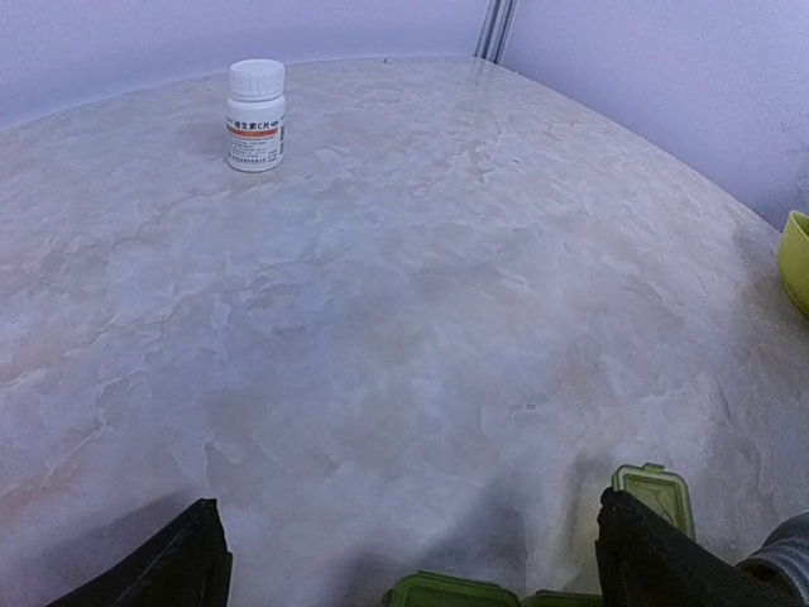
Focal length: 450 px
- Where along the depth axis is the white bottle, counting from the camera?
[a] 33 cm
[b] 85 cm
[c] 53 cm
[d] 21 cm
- [d] 21 cm
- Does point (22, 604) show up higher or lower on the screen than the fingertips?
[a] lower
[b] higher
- [a] lower
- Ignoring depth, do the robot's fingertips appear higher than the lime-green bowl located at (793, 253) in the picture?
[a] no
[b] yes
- [a] no
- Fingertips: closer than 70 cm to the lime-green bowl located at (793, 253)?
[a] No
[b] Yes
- [b] Yes
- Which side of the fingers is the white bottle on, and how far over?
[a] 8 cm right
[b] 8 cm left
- [b] 8 cm left
